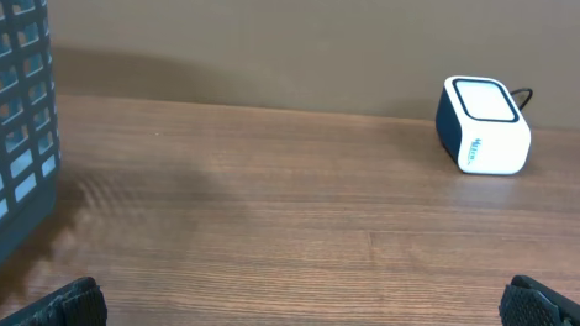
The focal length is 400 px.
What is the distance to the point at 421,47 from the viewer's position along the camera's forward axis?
0.570 m

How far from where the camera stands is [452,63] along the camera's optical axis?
0.580 m

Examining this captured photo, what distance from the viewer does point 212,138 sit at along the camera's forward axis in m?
0.525

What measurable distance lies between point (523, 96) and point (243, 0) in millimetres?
447

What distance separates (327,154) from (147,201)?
0.222m

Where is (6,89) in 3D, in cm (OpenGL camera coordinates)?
(-19.7, 5.1, -28.4)

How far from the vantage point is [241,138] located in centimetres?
53.0

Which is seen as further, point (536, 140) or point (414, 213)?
point (536, 140)

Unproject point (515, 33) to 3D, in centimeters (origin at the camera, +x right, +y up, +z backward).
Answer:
(32.2, 18.5, -55.4)

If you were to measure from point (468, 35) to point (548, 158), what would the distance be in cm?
20.6

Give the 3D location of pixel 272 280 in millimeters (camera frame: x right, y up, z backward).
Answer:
(-14, -95, -325)

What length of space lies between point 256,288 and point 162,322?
0.235 feet

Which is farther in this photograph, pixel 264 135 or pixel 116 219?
pixel 264 135

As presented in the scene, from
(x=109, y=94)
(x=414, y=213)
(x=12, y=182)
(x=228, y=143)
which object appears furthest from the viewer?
(x=109, y=94)

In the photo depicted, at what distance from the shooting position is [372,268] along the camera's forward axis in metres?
0.343

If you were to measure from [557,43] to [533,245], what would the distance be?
34.4cm

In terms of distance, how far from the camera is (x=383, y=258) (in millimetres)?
354

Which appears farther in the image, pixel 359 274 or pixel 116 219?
pixel 116 219

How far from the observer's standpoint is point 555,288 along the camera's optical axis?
1.095ft

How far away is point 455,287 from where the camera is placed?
0.330 metres

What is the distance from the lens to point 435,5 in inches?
21.23

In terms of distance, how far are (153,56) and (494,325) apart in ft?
1.768

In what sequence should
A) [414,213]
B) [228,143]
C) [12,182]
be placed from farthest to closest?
[228,143], [414,213], [12,182]
